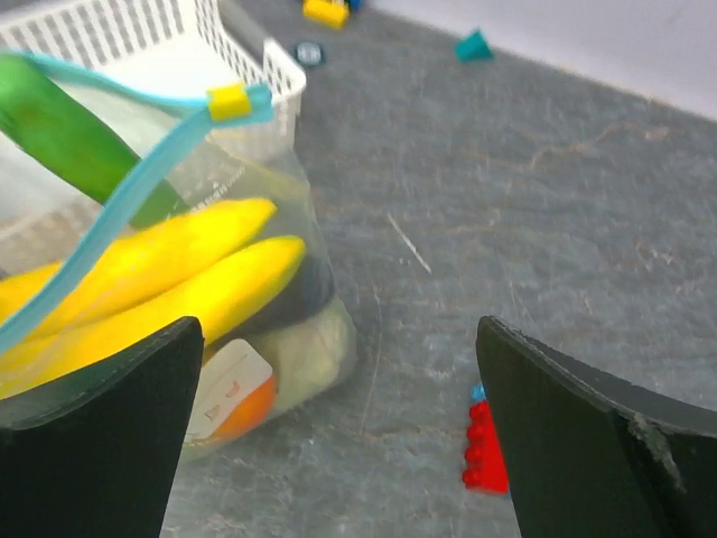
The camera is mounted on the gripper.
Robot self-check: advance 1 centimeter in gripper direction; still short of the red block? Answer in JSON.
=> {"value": true}
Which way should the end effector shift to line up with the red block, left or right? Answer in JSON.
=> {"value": "right"}
